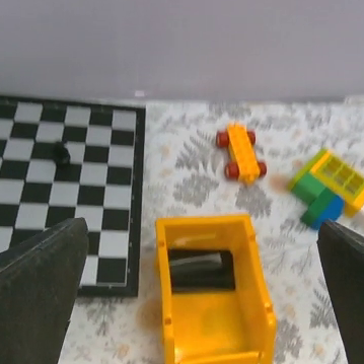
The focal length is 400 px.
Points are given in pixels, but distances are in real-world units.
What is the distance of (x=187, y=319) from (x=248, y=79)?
1.391 ft

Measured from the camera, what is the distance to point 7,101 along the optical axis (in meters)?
0.63

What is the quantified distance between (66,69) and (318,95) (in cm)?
46.5

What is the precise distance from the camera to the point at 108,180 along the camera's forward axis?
56.9 centimetres

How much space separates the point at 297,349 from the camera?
0.49 m

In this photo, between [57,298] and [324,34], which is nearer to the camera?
[57,298]

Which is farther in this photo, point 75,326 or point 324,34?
point 324,34

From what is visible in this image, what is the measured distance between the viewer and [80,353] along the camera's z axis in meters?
0.46

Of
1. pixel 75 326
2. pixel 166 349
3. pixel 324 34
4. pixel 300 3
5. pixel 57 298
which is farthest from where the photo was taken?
pixel 324 34

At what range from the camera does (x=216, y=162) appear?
0.64 m

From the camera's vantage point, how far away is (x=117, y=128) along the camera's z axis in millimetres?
625

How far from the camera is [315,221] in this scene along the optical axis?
57.3 centimetres

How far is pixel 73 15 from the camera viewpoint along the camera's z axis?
0.56 m

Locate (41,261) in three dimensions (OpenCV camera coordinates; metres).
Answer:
(-0.038, 0.022, 0.111)

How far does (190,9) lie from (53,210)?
34.1cm

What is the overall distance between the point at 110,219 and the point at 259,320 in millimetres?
231

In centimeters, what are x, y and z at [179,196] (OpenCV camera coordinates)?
(-0.2, 2.1, 59.6)
